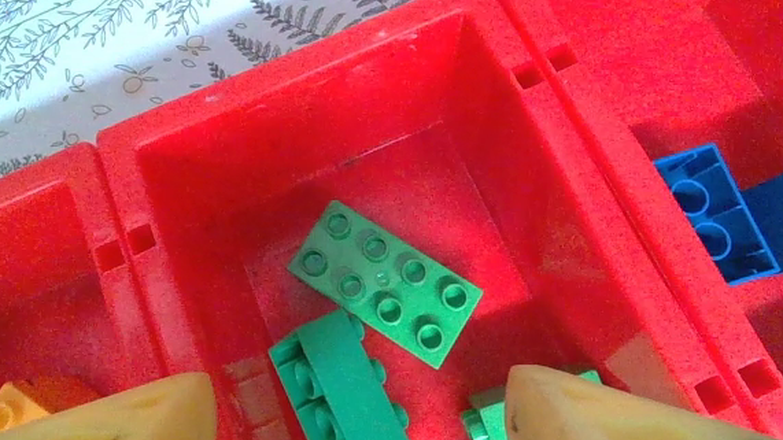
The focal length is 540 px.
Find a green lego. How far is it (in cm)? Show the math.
Position in the image: (405, 295)
Endpoints: (310, 235), (460, 331)
Apparent size = √((460 - 310)² + (331 - 235)²) = 178 px
Real size ≈ 6.2 cm
Distance from the camera = focal length × real size / apparent size = 540 × 6.2 / 178 = 18.8 cm
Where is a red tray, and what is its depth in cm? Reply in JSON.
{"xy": [645, 14], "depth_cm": 20.4}
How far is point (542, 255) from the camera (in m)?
0.17
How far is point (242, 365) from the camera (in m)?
0.16
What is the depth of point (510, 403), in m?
0.09
